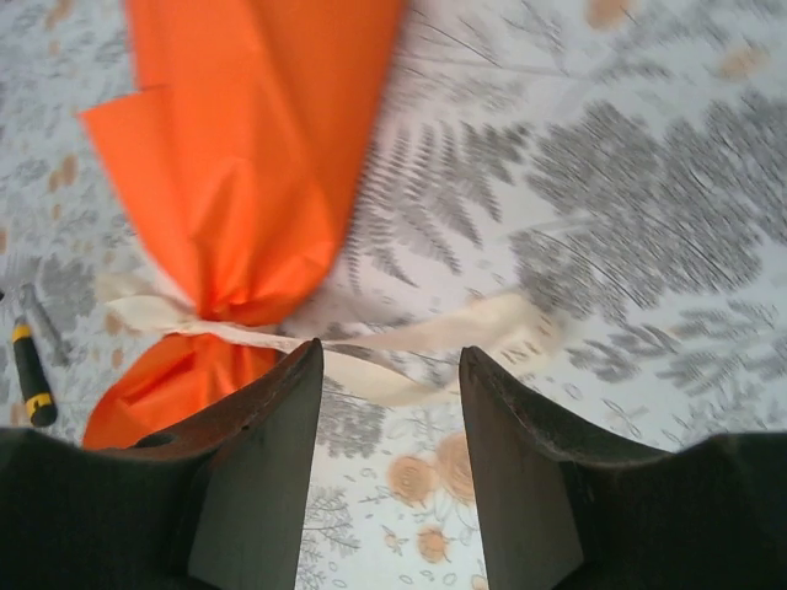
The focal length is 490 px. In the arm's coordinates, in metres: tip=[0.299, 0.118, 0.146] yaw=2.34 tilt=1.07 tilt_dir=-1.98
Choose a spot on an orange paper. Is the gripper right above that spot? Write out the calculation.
Orange paper: at (234, 153)
Spot straight below the gripper: (529, 346)
Gap right in the picture ≈ -0.137 m
Gap up in the picture ≈ 0.105 m
Picture right, in the arm's axes = (cos(yaw), sin(yaw)) = (cos(2.34), sin(2.34)) = (-0.696, 0.718)
Picture up, in the arm's axes = (-sin(yaw), cos(yaw)) = (-0.718, -0.696)
Move = gap right × picture right + gap up × picture up = -0.137 × (-0.696, 0.718) + 0.105 × (-0.718, -0.696) = (0.020, -0.171) m
Target = tip + move = (0.299, 0.118) + (0.020, -0.171) = (0.319, -0.053) m
Length of the move = √(0.020² + (-0.171)²) = 0.172 m
Lined up (within 0.02 m)? 0.172 ≥ 0.02, so no
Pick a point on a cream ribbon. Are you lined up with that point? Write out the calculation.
Cream ribbon: at (504, 325)
Spot straight below the gripper: (529, 346)
Gap right in the picture ≈ -0.014 m
Gap up in the picture ≈ 0.010 m
Picture right, in the arm's axes = (cos(yaw), sin(yaw)) = (cos(2.34), sin(2.34)) = (-0.696, 0.718)
Picture up, in the arm's axes = (-sin(yaw), cos(yaw)) = (-0.718, -0.696)
Move = gap right × picture right + gap up × picture up = -0.014 × (-0.696, 0.718) + 0.010 × (-0.718, -0.696) = (0.003, -0.017) m
Target = tip + move = (0.299, 0.118) + (0.003, -0.017) = (0.302, 0.101) m
Length of the move = √(0.003² + (-0.017)²) = 0.017 m
Lined up (within 0.02 m)? 0.017 < 0.02, so yes
